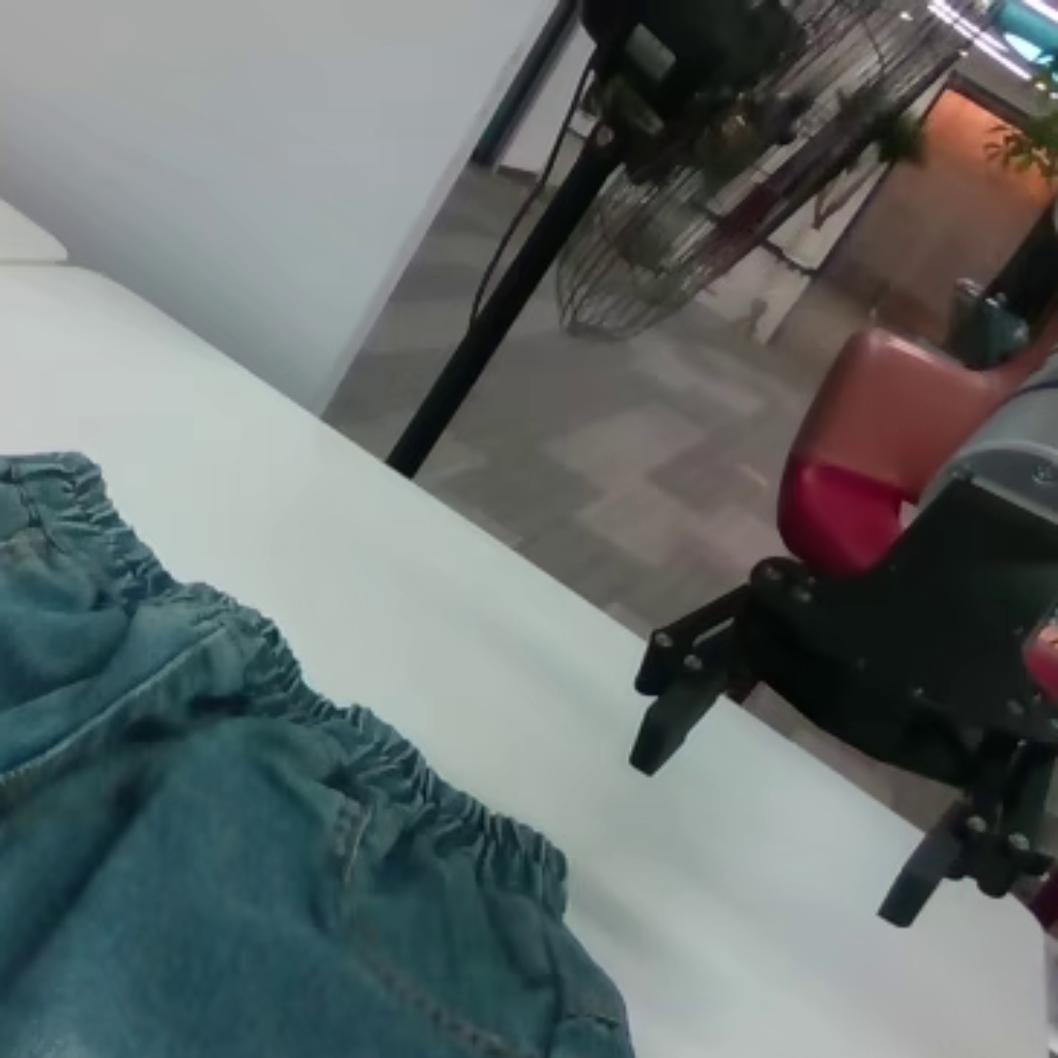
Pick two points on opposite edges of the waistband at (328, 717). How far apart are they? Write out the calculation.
True span ≈ 21.5 cm
Opposite edges: (17, 458), (561, 910)
Apparent span = √((561 - 17)² + (910 - 458)²) = 707 px
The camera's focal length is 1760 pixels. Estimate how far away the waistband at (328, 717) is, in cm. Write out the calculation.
Depth = focal length × true span / apparent span = 1760 × 21.5 / 707 = 53.5 cm
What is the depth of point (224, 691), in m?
0.521
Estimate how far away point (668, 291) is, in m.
1.786
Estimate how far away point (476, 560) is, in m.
0.847
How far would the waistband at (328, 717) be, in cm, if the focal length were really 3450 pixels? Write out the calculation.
Depth = focal length × true span / apparent span = 3450 × 21.5 / 707 = 104.9 cm
